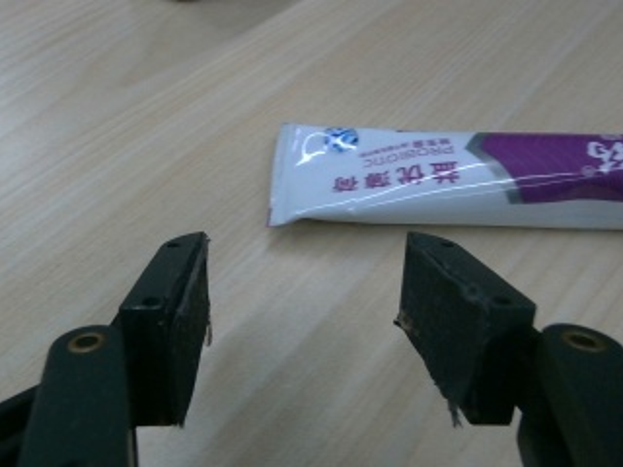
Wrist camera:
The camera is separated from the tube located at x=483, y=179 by 0.133 meters.
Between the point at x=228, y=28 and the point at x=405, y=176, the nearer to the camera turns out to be the point at x=405, y=176.
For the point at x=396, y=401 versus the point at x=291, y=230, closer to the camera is the point at x=396, y=401.
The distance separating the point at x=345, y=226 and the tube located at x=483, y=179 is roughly 0.045 meters.
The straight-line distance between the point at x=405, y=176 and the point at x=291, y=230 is 0.041 meters.
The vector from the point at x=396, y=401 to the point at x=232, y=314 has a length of 0.053 meters.
